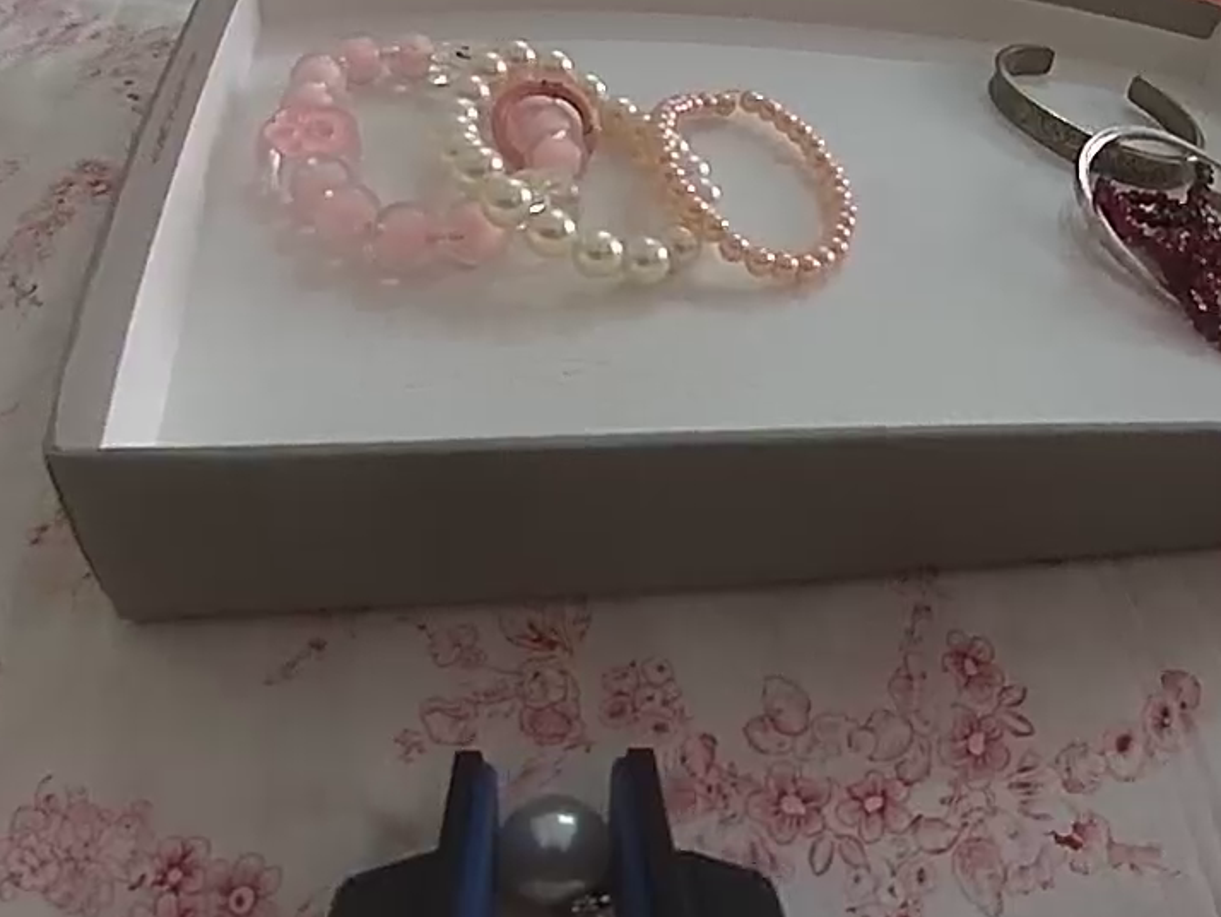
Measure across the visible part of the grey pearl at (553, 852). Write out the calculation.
Real size ≈ 1.3 cm
Endpoints: (553, 796), (553, 909)
Size in the image = 909 - 796 = 113 px
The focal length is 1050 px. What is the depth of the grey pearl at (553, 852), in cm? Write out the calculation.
Distance from the camera = focal length × real size / size in the image = 1050 × 1.3 / 113 = 12.1 cm
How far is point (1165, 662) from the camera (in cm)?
14.7
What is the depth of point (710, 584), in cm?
14.9
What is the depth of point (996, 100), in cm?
25.8
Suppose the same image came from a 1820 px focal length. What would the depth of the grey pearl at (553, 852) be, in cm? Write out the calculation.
Distance from the camera = focal length × real size / size in the image = 1820 × 1.3 / 113 = 20.9 cm
